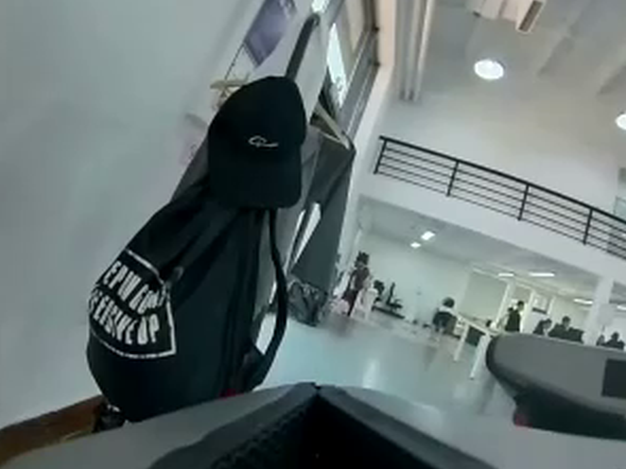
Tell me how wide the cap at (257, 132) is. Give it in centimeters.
Around 16.1 centimeters
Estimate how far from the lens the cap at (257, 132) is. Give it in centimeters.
Around 51.3 centimeters
